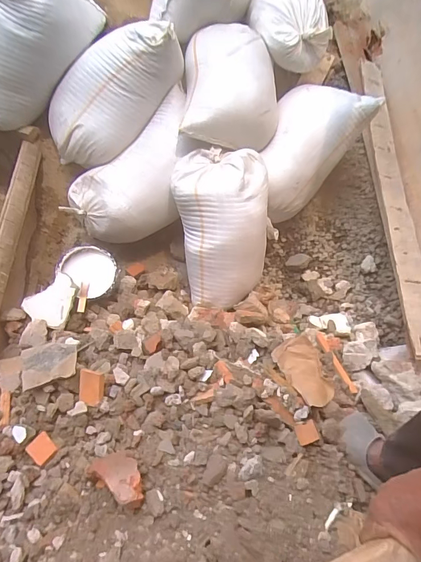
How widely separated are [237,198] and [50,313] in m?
0.650

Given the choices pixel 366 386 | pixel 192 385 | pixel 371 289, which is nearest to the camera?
pixel 192 385

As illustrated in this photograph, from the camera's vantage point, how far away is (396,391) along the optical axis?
1.044m

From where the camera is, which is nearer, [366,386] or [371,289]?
[366,386]

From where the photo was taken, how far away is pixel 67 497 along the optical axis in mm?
705

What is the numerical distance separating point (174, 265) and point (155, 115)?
0.521m

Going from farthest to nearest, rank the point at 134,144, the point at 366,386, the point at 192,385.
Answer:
the point at 134,144
the point at 366,386
the point at 192,385

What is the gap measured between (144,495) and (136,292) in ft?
2.181

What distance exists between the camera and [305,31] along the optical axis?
1.172m

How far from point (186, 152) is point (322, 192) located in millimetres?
613

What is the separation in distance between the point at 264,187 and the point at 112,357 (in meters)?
0.672

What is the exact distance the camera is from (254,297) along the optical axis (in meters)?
1.143

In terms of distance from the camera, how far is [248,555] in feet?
2.014

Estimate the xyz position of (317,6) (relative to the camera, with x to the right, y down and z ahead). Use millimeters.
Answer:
(339, -865, 1139)

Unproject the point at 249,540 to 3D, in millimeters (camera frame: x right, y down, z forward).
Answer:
(69, 461, 643)

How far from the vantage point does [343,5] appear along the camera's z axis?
1.834 m

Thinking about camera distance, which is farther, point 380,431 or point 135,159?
point 135,159

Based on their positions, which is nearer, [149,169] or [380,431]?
[380,431]

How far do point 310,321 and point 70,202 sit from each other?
906 mm

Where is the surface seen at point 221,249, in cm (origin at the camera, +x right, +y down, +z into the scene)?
(3.3, -9.4, 107.6)

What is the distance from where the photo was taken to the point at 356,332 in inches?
46.80

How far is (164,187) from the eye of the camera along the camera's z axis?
1163 mm

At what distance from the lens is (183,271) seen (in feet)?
4.448
